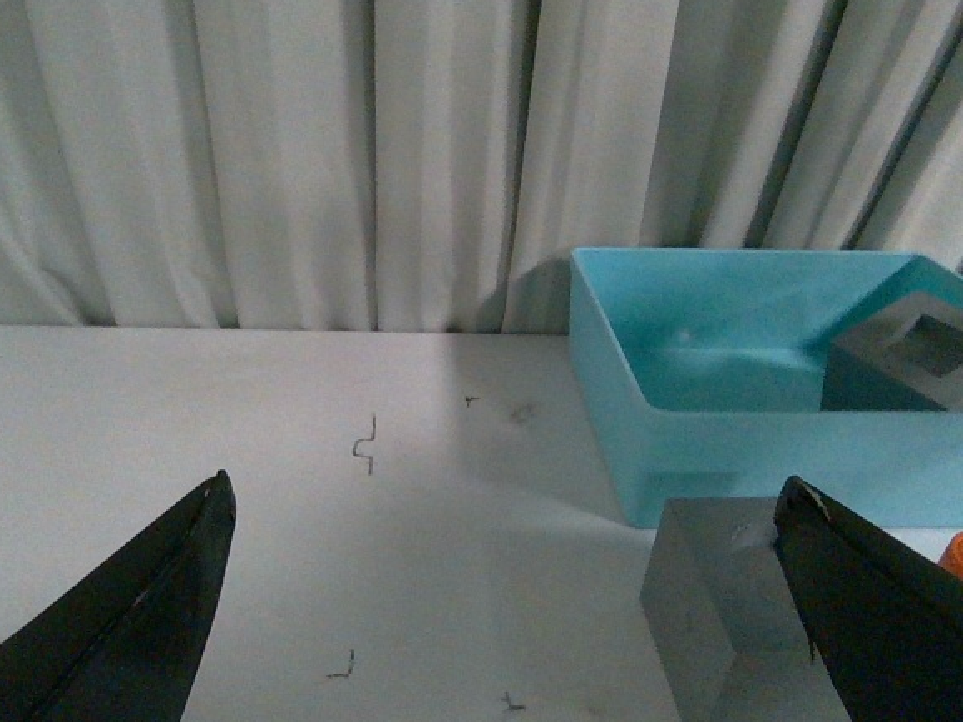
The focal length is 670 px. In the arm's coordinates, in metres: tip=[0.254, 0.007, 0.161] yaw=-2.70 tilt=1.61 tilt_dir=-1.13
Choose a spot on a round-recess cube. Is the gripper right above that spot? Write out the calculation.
Round-recess cube: pixel (722, 609)
Going straight down, the gripper lands: below the picture
Gap right in the picture ≈ 0.124 m
Gap up in the picture ≈ 0.117 m
Picture right, in the arm's axes = (cos(yaw), sin(yaw)) = (cos(-2.70), sin(-2.70)) = (-0.904, -0.427)
Picture up, in the arm's axes = (-sin(yaw), cos(yaw)) = (0.427, -0.904)
Move = gap right × picture right + gap up × picture up = 0.124 × (-0.904, -0.427) + 0.117 × (0.427, -0.904) = (-0.062, -0.159) m
New position = tip + move = (0.254, 0.007) + (-0.062, -0.159) = (0.192, -0.152) m
Distance to move = √((-0.062)² + (-0.159)²) = 0.171 m
Lined up (within 0.02 m)? 0.171 ≥ 0.02, so no
